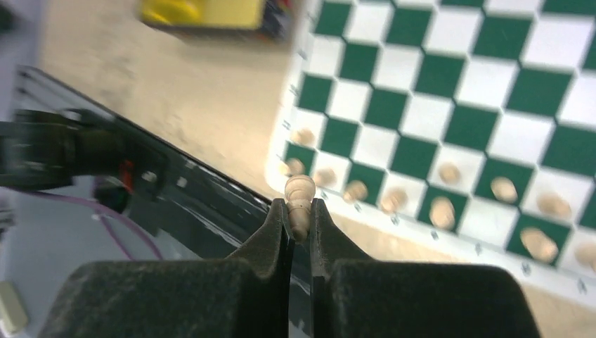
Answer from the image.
For this image, determine the depth of the surface at column 241, row 287. Roughly is fine.
Answer:
0.03 meters, roughly.
Distance of the surface at column 140, row 72 from the lens? Roughly is fine.
Answer:
Around 0.42 meters.
Please report the distance between the lens and the surface at column 443, row 103. Roughly is fine.
Answer:
I'd estimate 0.26 meters.
Camera distance of the surface at column 443, row 173? Roughly is fine.
Answer:
Somewhere near 0.27 meters.
Compared with the surface at column 17, row 194, is the surface at column 236, row 110 closer to the camera?
Answer:
yes
Give me the range from the camera to the surface at column 273, row 59. Roughly is fine.
Answer:
Its depth is about 0.33 meters.
Estimate, in the real 3D scene, the distance from the surface at column 273, row 59 to the surface at column 241, row 287. Roughly is fine.
Answer:
Estimated: 0.33 meters.
